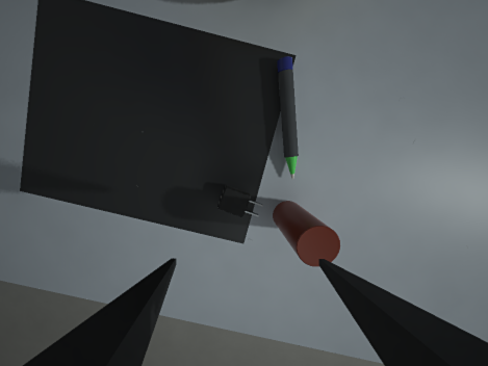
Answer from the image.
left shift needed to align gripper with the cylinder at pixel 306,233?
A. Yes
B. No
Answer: B. No
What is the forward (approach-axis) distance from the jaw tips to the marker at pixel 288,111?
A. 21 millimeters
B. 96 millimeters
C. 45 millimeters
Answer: B. 96 millimeters
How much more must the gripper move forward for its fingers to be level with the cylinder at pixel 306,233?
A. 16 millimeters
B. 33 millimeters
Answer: B. 33 millimeters
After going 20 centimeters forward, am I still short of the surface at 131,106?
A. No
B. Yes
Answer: A. No
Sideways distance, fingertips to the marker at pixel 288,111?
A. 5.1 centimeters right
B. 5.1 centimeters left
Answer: A. 5.1 centimeters right
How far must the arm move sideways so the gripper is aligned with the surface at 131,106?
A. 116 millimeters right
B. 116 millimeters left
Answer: B. 116 millimeters left
